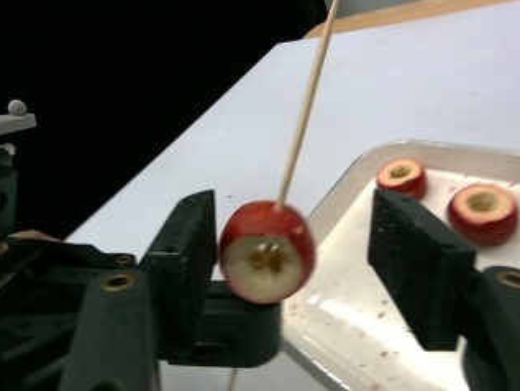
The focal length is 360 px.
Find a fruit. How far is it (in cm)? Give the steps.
Position in the image: (264, 243)
Endpoints: (267, 201), (267, 303)
Size in pixels = 303 - 201 = 102 px
Actual size: about 3.1 cm
Distance = focal length * actual size / size in pixels = 360 * 3.1 / 102 = 10.9 cm
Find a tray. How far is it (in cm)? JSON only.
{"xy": [350, 339], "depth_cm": 18.0}
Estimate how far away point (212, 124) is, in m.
0.49
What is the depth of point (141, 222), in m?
0.39
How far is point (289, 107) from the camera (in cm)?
40.7
